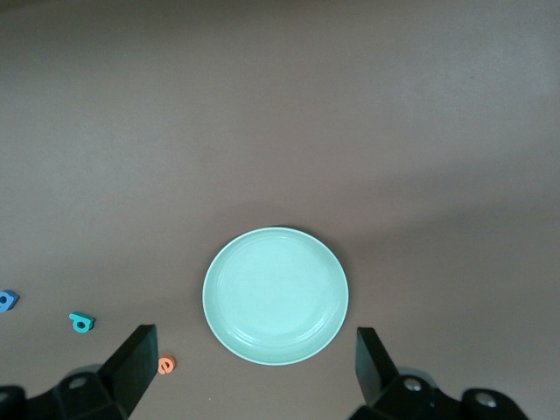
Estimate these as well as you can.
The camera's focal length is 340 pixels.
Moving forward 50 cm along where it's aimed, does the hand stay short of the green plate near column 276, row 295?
nope
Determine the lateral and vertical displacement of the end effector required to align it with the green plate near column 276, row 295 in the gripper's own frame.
0.5 cm to the right and 9.5 cm down
